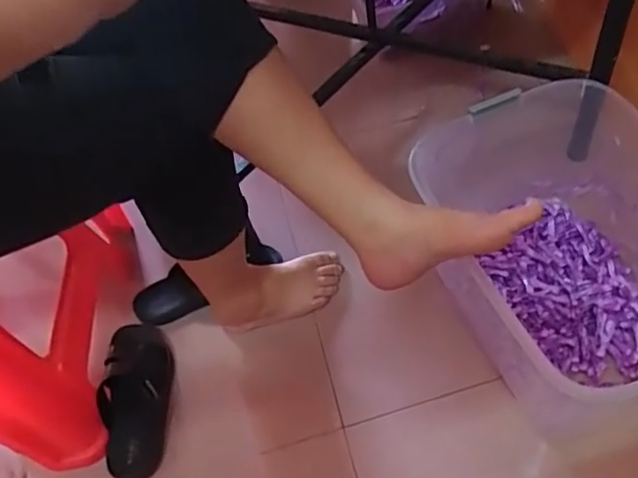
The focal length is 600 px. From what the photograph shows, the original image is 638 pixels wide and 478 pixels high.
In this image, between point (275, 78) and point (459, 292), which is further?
point (459, 292)

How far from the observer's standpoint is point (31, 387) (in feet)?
2.773

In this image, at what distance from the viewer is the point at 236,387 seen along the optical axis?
3.188ft

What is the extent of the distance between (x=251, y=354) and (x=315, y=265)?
17.9cm

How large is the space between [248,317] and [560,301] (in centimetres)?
49.5

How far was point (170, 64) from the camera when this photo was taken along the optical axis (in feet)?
1.994

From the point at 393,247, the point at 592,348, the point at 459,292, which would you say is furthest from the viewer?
the point at 459,292

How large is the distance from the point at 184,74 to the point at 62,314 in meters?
0.498

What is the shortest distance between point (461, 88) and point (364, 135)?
0.748ft

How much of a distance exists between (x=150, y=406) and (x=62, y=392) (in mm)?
119

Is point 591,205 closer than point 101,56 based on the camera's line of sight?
No

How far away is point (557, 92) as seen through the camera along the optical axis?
1031mm

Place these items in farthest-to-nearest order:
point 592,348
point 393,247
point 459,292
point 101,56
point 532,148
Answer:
point 532,148, point 459,292, point 592,348, point 393,247, point 101,56

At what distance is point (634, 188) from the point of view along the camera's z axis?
42.26 inches

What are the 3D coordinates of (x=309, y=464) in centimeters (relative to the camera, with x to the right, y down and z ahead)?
(-1.3, 33.3, 87.7)

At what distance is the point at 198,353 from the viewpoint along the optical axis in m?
1.009

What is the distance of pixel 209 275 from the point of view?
953 mm

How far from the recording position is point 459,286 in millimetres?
988

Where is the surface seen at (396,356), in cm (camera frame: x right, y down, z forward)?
(12.4, 18.8, 93.8)

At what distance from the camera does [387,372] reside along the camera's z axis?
3.040 ft

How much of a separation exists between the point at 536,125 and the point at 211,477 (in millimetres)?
822

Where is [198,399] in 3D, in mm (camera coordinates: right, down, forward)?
(-189, 255, 971)
